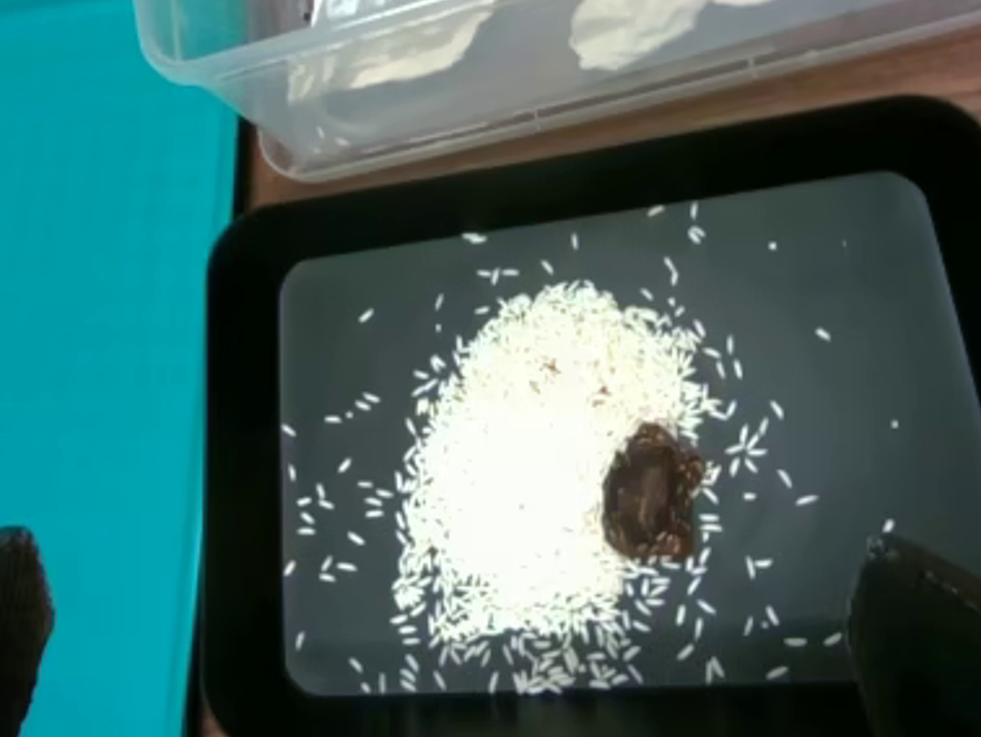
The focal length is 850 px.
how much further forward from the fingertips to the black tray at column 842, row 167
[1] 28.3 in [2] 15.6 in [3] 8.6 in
[3]

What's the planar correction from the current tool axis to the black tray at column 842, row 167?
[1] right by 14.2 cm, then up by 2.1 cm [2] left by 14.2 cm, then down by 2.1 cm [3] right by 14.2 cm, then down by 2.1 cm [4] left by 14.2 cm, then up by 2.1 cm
[3]

